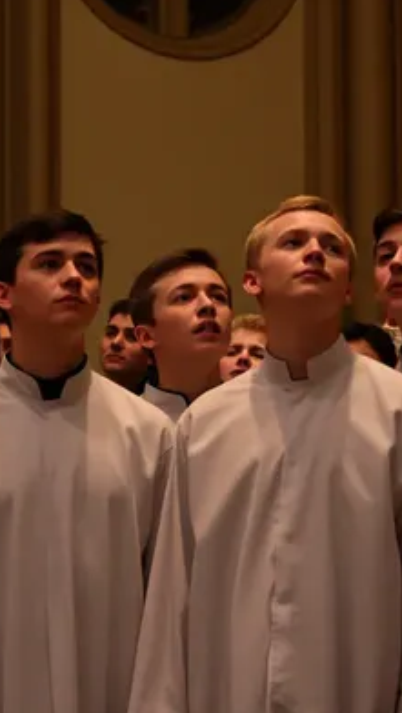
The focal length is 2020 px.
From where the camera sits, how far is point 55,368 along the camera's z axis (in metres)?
4.35

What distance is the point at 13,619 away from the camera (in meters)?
4.13

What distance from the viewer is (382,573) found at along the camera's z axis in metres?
3.96

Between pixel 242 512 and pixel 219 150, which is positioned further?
pixel 219 150

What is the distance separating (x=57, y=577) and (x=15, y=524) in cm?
14

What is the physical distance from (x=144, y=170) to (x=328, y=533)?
4.16 m

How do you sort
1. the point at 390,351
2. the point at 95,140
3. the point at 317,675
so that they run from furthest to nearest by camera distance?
the point at 95,140
the point at 390,351
the point at 317,675

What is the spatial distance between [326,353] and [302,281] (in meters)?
0.16

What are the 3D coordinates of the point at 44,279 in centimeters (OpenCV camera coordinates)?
(-34, -17, 433)

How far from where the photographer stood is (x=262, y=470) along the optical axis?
4.09m

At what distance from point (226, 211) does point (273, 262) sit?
12.9 feet

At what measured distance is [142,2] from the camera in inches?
321

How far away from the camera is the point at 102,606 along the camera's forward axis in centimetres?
417

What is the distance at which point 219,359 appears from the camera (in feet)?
18.0

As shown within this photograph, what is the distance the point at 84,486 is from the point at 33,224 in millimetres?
596

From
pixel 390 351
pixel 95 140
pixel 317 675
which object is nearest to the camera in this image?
pixel 317 675

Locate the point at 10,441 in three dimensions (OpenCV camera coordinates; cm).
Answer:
(-40, 18, 425)

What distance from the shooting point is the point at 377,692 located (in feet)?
12.8

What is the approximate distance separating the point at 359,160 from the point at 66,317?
4142 millimetres

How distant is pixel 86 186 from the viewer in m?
7.88

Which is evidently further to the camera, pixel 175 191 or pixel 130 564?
pixel 175 191

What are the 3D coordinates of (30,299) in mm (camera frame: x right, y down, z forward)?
(-367, -123, 4326)

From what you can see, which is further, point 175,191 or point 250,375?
point 175,191
